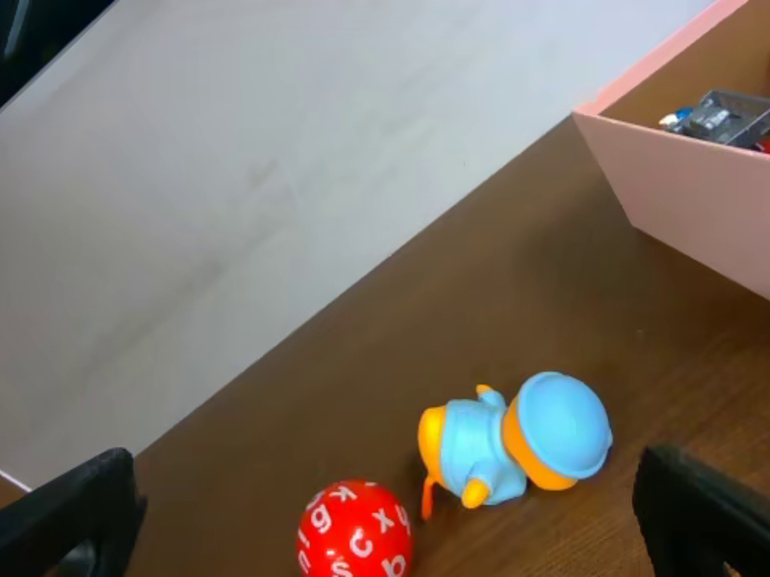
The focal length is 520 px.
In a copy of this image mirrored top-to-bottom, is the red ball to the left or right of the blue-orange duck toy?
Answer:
Left.
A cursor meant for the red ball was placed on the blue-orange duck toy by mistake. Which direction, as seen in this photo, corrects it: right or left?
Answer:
Left.
